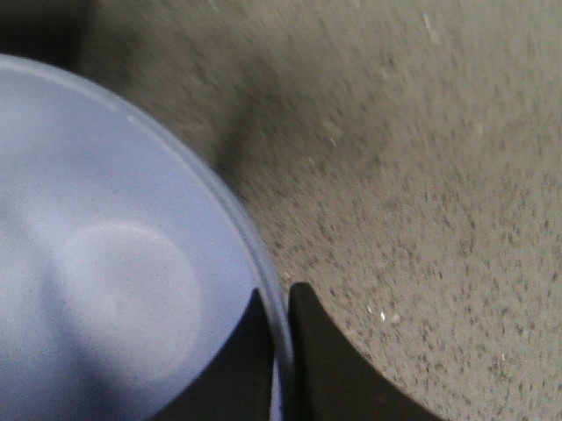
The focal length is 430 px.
Q1. Hey, which is nearer the camera, the point at x=202, y=174 or the point at x=437, y=350?
[a] the point at x=202, y=174
[b] the point at x=437, y=350
A1. [a] the point at x=202, y=174

Q2. Quick one: depth of the point at x=372, y=316?
[a] 13.4 centimetres
[b] 39.9 centimetres
[c] 23.2 centimetres
[d] 68.6 centimetres
A2. [c] 23.2 centimetres

Q3. How far off is the point at x=462, y=189 from whoever took this picture?
[a] 7.7 centimetres
[b] 13.5 centimetres
[c] 23.8 centimetres
A3. [c] 23.8 centimetres

Q4. please estimate depth for the point at x=467, y=196
[a] 51.1 centimetres
[b] 11.0 centimetres
[c] 23.8 centimetres
A4. [c] 23.8 centimetres

Q5. Tell me which of the point at x=134, y=129 and the point at x=547, y=67 is more distant from the lens.
[a] the point at x=547, y=67
[b] the point at x=134, y=129
A5. [a] the point at x=547, y=67

Q6. Say how far the point at x=547, y=67 is from the point at x=467, y=196.
[a] 16.5 centimetres
[b] 8.9 centimetres
A6. [b] 8.9 centimetres

